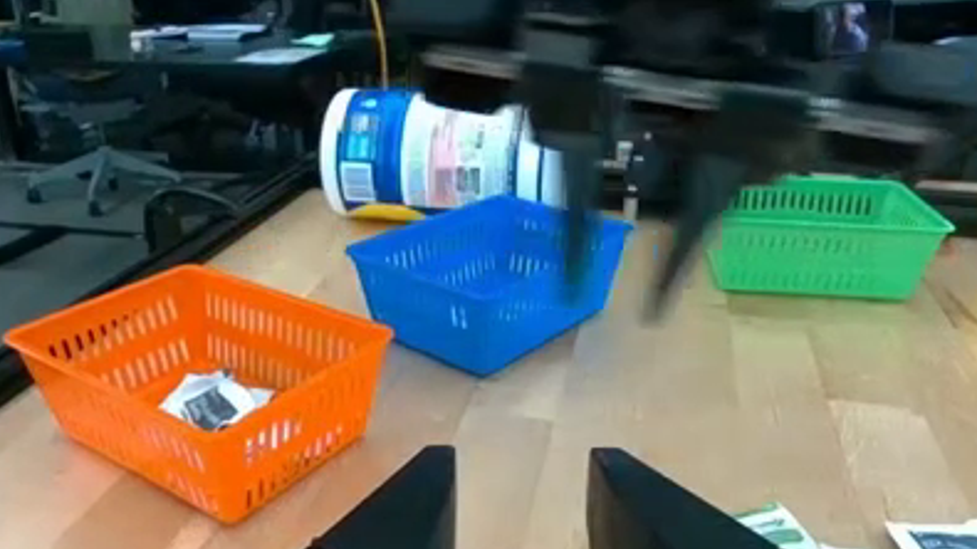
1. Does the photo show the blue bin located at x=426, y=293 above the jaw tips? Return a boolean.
true
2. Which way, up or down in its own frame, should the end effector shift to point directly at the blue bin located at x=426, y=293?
down
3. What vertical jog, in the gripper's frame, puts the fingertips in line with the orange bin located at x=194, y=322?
87 mm down
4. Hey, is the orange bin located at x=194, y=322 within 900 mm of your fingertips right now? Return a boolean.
true
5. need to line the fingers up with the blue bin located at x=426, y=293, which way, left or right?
left
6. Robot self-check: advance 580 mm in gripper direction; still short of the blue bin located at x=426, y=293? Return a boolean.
false
